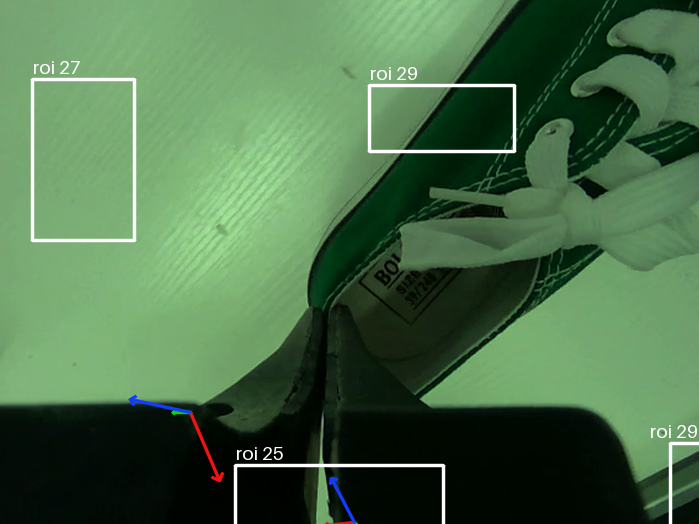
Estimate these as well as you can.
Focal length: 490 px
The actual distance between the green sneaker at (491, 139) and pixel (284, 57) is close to 88 millimetres.
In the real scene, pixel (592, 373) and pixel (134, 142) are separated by 232 millimetres, point to point.
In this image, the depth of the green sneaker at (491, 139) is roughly 159 millimetres.
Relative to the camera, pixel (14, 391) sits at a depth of 285 millimetres.
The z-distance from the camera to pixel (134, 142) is 212 millimetres.
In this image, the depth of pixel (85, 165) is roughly 220 millimetres.
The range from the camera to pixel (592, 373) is 224 millimetres.
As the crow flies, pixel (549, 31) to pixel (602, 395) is 165 millimetres.
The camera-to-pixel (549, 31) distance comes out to 153 millimetres.
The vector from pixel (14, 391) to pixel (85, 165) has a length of 158 millimetres.
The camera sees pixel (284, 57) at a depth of 189 millimetres.
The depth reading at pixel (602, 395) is 228 millimetres.
